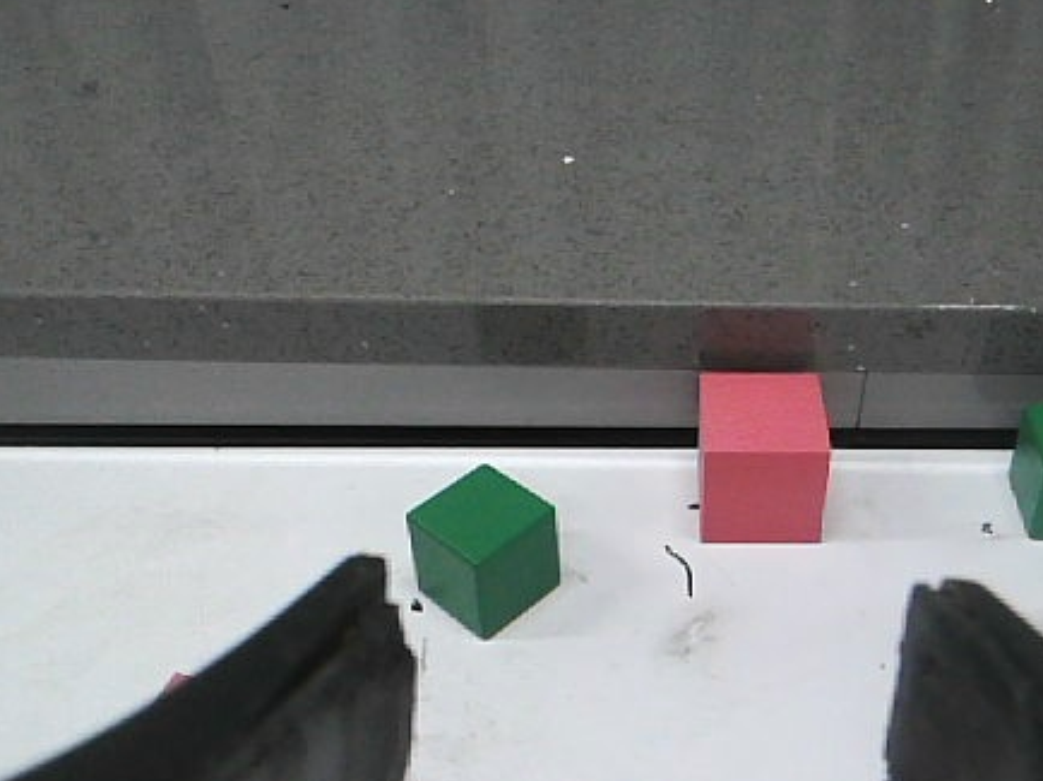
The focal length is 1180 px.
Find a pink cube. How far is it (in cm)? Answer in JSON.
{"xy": [765, 445], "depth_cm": 54.1}
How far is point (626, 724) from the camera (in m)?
0.492
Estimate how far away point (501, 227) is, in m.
0.628
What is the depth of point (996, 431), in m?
0.631
